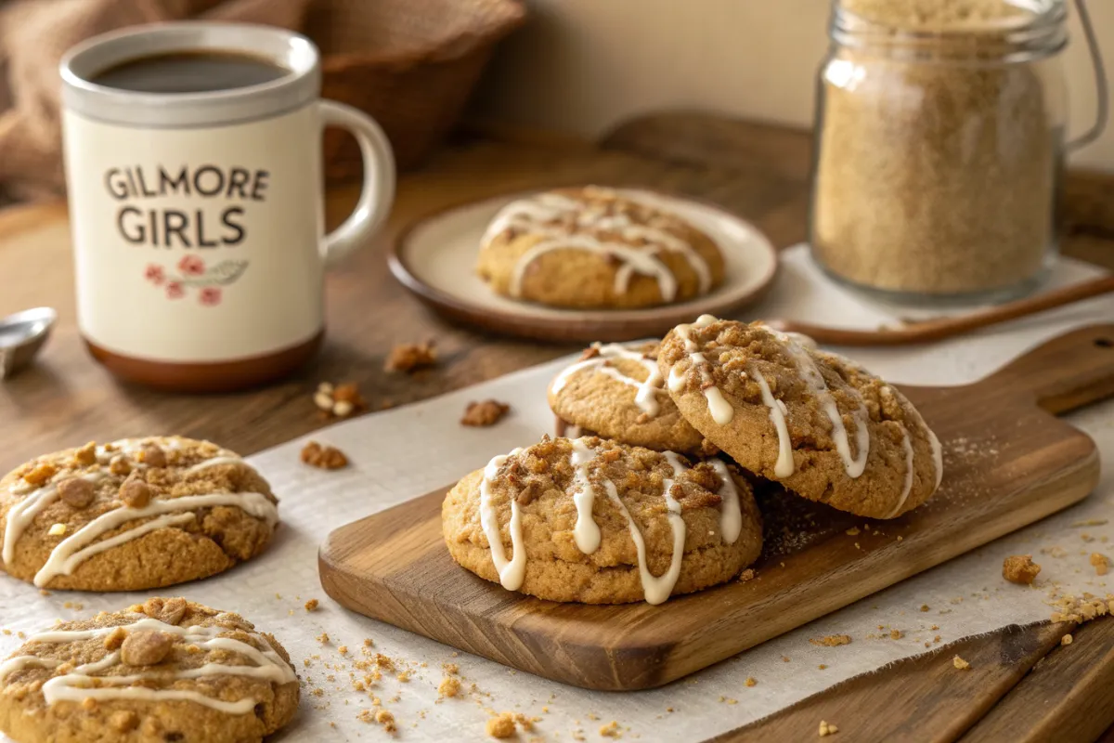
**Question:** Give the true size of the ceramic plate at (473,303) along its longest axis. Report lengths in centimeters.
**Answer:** 13.8

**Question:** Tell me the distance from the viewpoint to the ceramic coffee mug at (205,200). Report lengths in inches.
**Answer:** 25.5

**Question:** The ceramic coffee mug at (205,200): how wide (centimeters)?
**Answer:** 10.1

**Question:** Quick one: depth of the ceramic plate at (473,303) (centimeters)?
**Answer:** 74.3

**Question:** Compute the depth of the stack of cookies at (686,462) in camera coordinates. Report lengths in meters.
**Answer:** 0.567

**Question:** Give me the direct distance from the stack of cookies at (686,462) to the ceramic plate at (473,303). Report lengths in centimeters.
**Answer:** 19.4

